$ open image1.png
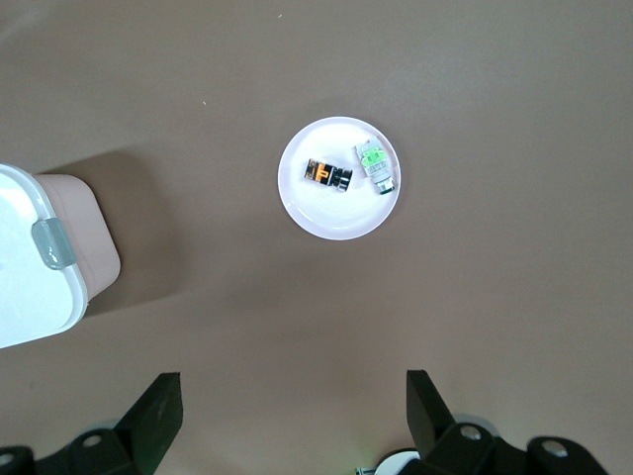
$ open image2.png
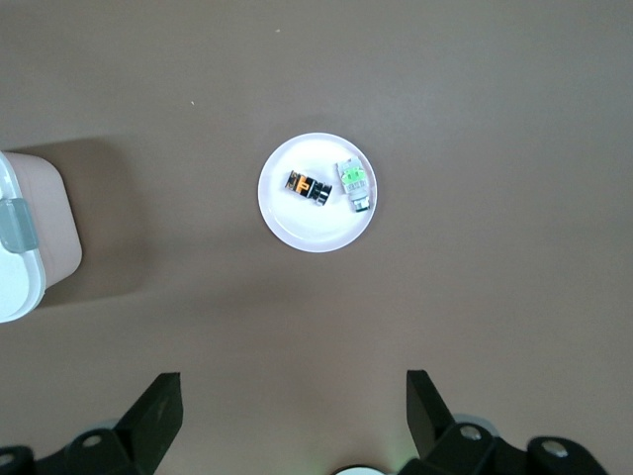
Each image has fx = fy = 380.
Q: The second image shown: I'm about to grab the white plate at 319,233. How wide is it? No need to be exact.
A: 19cm.
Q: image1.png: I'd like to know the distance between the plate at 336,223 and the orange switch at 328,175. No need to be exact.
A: 8cm.
